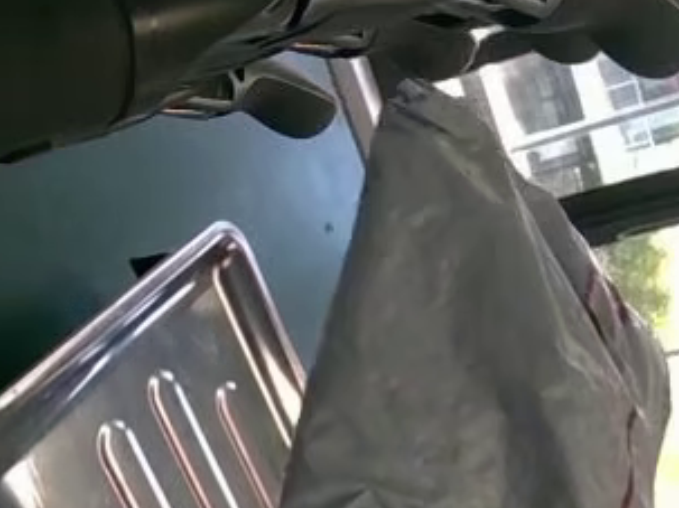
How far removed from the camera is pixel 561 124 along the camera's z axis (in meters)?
2.314

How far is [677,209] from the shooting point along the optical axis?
7.428 feet

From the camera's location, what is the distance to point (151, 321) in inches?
16.22

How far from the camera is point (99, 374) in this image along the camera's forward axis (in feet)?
1.221
